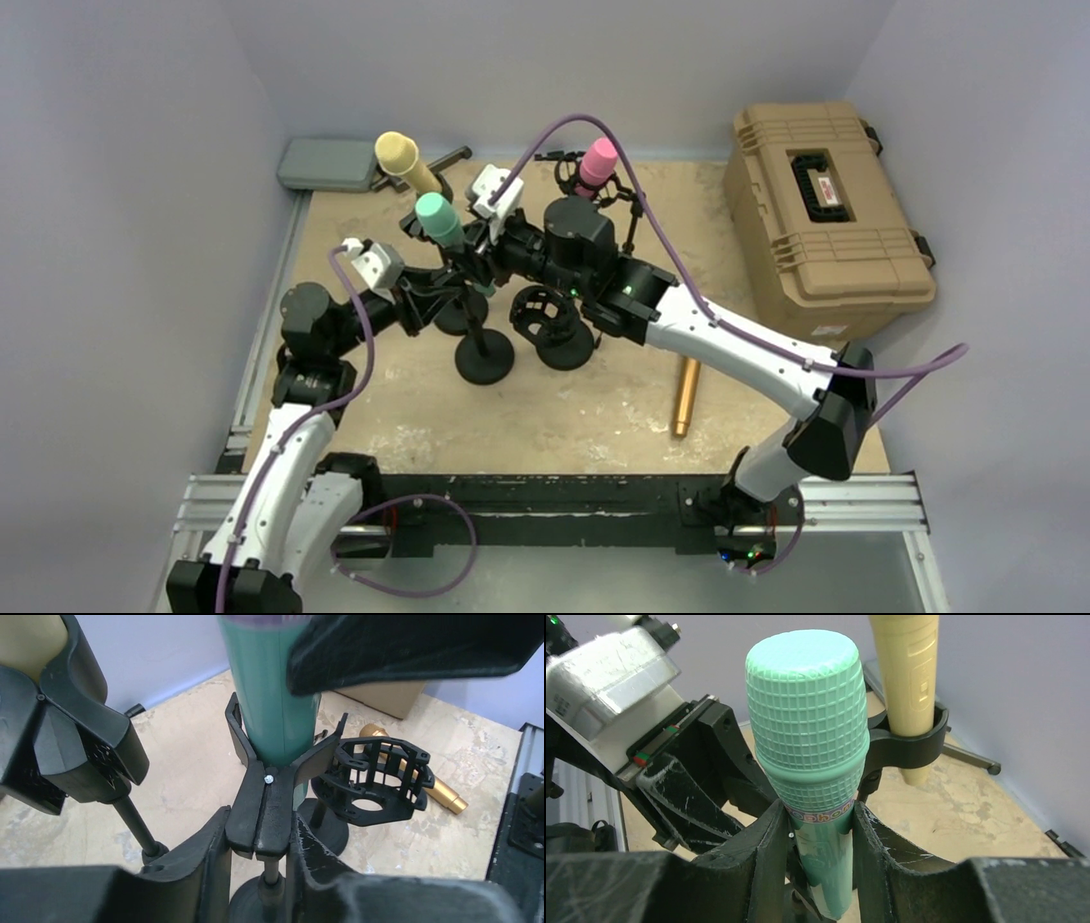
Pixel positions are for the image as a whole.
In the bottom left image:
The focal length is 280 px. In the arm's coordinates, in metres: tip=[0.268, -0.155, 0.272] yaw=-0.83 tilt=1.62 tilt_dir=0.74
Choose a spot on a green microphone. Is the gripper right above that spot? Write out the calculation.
Green microphone: at (273, 692)
Going straight down, the gripper lands at: (261, 816)
Offset right in the picture ≈ 0.005 m
Offset up in the picture ≈ 0.001 m
Picture right, in the arm's axes = (cos(yaw), sin(yaw)) = (cos(-0.83), sin(-0.83)) = (0.675, -0.738)
Picture up, in the arm's axes = (-sin(yaw), cos(yaw)) = (0.738, 0.675)
Move = offset right × picture right + offset up × picture up = 0.005 × (0.675, -0.738) + 0.001 × (0.738, 0.675) = (0.004, -0.003) m
Target = tip + move = (0.268, -0.155) + (0.004, -0.003) = (0.272, -0.158) m
Length of the move = √(0.004² + (-0.003)²) = 0.005 m
Lined up (within 0.02 m)? 0.005 < 0.02, so yes
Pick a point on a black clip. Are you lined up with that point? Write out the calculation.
Black clip: at (260, 800)
Going straight down, the gripper lands at: (261, 816)
Offset right in the picture ≈ 0.000 m
Offset up in the picture ≈ -0.008 m, after correcting for the viewing angle (in raw pixels, the point is above the landing spot)
Picture right, in the arm's axes = (cos(yaw), sin(yaw)) = (cos(-0.83), sin(-0.83)) = (0.675, -0.738)
Picture up, in the arm's axes = (-sin(yaw), cos(yaw)) = (0.738, 0.675)
Move = offset right × picture right + offset up × picture up = 0.000 × (0.675, -0.738) + (-0.008) × (0.738, 0.675) = (-0.006, -0.005) m
Target = tip + move = (0.268, -0.155) + (-0.006, -0.005) = (0.262, -0.160) m
Length of the move = √((-0.006)² + (-0.005)²) = 0.008 m
Lined up (within 0.02 m)? 0.008 < 0.02, so yes
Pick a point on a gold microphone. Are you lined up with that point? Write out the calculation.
Gold microphone: at (446, 796)
Going straight down, the gripper lands at: (261, 816)
Offset right in the picture ≈ 0.312 m
Offset up in the picture ≈ 0.216 m
Picture right, in the arm's axes = (cos(yaw), sin(yaw)) = (cos(-0.83), sin(-0.83)) = (0.675, -0.738)
Picture up, in the arm's axes = (-sin(yaw), cos(yaw)) = (0.738, 0.675)
Move = offset right × picture right + offset up × picture up = 0.312 × (0.675, -0.738) + 0.216 × (0.738, 0.675) = (0.370, -0.084) m
Target = tip + move = (0.268, -0.155) + (0.370, -0.084) = (0.638, -0.239) m
Length of the move = √(0.370² + (-0.084)²) = 0.379 m
Lined up (within 0.02 m)? 0.379 ≥ 0.02, so no
